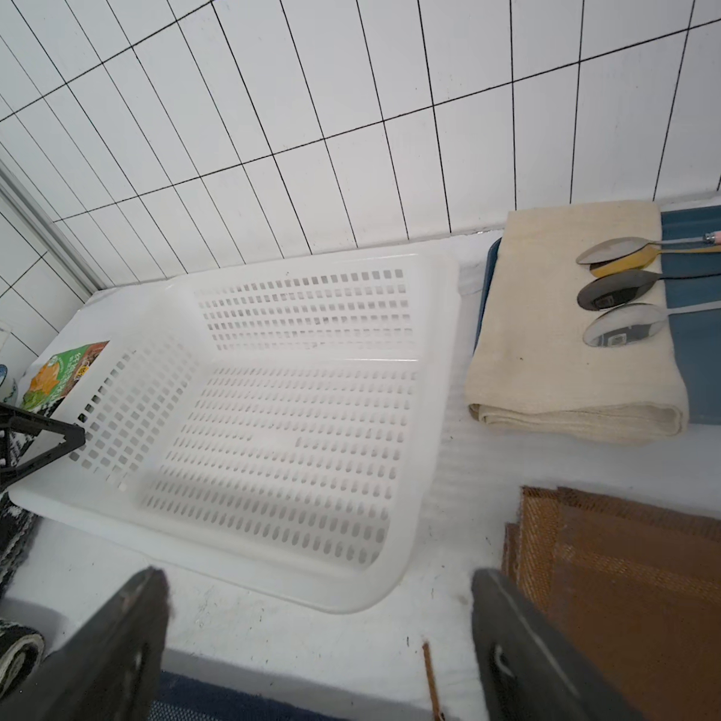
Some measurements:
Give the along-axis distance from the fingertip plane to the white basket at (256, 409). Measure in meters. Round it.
~0.32 m
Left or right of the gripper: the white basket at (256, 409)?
left
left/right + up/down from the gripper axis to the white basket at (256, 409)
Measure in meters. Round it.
left by 0.08 m, down by 0.16 m
